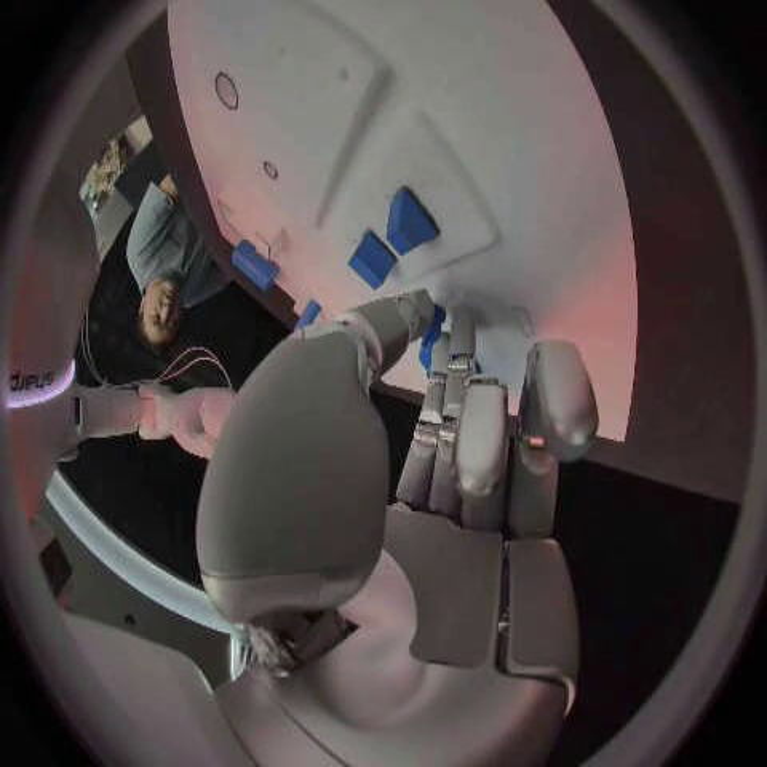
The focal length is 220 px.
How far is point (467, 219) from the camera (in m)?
0.075
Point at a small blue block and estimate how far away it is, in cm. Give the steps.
Location: (411, 224)
Opposite edges: (391, 203), (421, 243)
Span in pixels = sqrt((421 - 391)**2 + (243 - 203)**2) = 50 px
Real span ~ 1.9 cm
Distance = focal length * real span / span in pixels = 220 * 1.9 / 50 = 8.4 cm
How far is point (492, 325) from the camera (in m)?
0.127
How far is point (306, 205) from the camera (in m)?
0.117
